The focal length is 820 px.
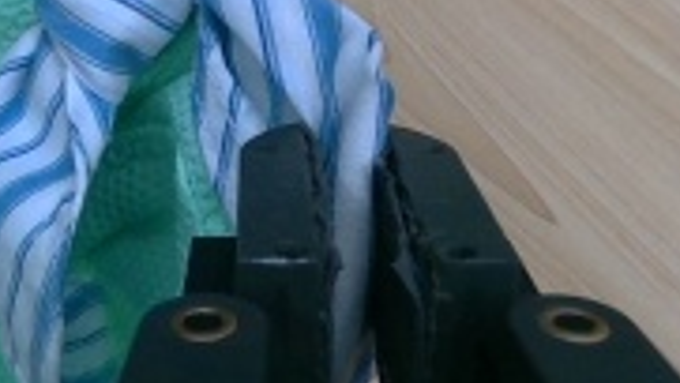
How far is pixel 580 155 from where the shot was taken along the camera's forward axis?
26.4 centimetres

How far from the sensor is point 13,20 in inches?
5.21

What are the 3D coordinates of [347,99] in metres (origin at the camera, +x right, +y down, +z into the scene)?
(0.001, -0.010, 0.089)

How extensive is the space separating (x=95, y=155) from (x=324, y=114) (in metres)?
0.027

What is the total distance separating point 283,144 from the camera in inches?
3.45

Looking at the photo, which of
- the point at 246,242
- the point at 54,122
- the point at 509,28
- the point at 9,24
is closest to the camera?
the point at 246,242

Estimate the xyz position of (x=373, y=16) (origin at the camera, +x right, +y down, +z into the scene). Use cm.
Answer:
(1.1, -5.7, 26.6)

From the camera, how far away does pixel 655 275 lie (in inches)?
9.92

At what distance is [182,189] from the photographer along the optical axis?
102 mm

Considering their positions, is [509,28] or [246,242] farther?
[509,28]

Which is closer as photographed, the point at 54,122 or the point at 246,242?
the point at 246,242

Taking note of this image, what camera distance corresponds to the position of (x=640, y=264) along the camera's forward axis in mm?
252

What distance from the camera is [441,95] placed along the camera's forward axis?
0.260m

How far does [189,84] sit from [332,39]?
0.021 m

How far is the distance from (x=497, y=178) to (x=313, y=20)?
172 millimetres

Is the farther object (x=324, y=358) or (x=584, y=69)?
(x=584, y=69)

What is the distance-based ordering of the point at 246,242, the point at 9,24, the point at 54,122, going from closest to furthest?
the point at 246,242 → the point at 54,122 → the point at 9,24

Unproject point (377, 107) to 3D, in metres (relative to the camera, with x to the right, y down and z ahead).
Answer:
(0.004, -0.009, 0.089)

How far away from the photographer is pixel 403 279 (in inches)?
3.11

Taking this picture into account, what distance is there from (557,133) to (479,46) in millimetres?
38

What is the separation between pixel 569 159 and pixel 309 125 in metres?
0.187

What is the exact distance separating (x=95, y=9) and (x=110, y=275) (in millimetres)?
43

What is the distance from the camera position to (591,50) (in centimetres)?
28.2
